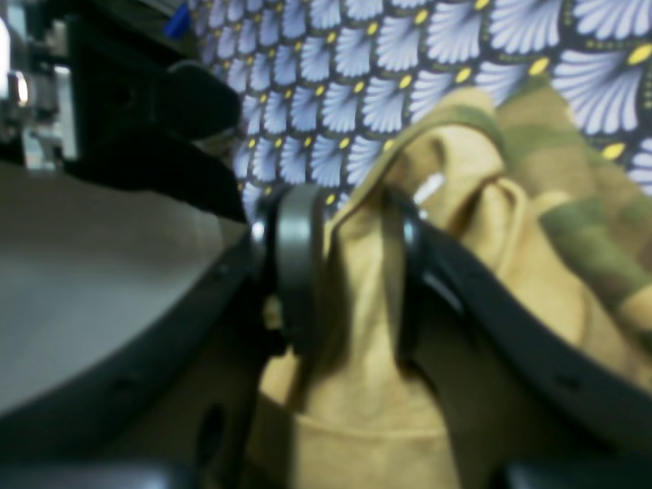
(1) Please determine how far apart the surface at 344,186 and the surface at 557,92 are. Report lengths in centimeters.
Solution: In the real scene, the surface at 344,186 and the surface at 557,92 are separated by 9.7 cm, point to point.
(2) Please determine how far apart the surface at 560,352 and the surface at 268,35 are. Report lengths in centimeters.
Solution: In the real scene, the surface at 560,352 and the surface at 268,35 are separated by 25.2 cm, point to point.
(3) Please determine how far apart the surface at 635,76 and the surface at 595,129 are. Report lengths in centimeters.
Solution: In the real scene, the surface at 635,76 and the surface at 595,129 are separated by 1.7 cm, point to point.
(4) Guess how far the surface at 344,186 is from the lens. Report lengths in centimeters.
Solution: The surface at 344,186 has a depth from the camera of 18.8 cm.
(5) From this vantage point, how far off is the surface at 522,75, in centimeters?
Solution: In this image, the depth of the surface at 522,75 is roughly 13.1 cm.
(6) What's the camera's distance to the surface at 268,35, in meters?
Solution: The camera sees the surface at 268,35 at a depth of 0.252 m.
